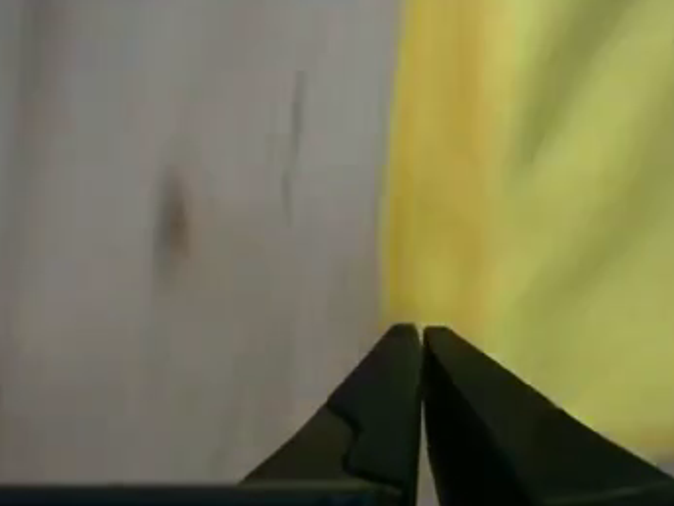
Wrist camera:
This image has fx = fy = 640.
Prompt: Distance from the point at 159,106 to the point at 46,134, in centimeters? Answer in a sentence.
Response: Measured in 3D, the distance from the point at 46,134 to the point at 159,106 is 3 centimeters.

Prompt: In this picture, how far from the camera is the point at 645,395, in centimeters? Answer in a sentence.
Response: The point at 645,395 has a depth from the camera of 14 centimeters.

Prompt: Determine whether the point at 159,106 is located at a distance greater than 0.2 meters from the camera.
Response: no

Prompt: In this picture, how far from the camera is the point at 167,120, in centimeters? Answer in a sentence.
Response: The camera is separated from the point at 167,120 by 15 centimeters.

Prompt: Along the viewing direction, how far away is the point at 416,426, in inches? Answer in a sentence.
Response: The estimated depth of the point at 416,426 from the camera is 3 inches.

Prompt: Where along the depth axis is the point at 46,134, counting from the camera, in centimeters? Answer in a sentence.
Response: Measured from the camera, the point at 46,134 is 15 centimeters away.

